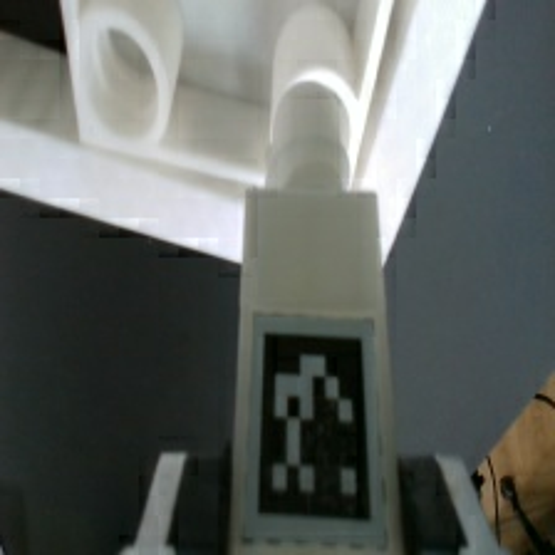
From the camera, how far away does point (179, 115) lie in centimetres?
15.1

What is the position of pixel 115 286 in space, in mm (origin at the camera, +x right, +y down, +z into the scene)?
(-93, 4, 218)

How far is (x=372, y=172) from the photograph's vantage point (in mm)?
146

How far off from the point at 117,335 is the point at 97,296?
0.021 m

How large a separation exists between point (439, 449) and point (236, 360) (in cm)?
15.4

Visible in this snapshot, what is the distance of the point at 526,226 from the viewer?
194mm

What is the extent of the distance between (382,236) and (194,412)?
0.164 m

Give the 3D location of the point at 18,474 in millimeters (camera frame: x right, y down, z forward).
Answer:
(-213, 92, 317)

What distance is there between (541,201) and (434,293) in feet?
0.181

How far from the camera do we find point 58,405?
272mm

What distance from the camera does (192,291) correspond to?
21.9 cm

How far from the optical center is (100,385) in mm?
259

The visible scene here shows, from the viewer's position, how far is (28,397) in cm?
26.8

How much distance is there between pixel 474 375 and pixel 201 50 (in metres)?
0.197

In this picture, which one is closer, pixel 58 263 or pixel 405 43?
pixel 405 43

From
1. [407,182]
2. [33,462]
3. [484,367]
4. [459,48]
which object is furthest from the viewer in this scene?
[33,462]

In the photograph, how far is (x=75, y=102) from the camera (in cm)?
15.0

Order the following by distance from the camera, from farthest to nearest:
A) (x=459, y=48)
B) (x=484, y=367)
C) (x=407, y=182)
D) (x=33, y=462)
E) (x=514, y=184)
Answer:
1. (x=33, y=462)
2. (x=484, y=367)
3. (x=514, y=184)
4. (x=407, y=182)
5. (x=459, y=48)

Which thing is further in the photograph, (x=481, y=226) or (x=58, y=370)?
(x=58, y=370)

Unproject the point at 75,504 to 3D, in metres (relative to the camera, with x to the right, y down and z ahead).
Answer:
(-0.177, 0.112, 0.337)

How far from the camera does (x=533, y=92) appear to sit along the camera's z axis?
0.534 feet

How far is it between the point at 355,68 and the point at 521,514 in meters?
1.612

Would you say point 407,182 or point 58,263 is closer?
point 407,182
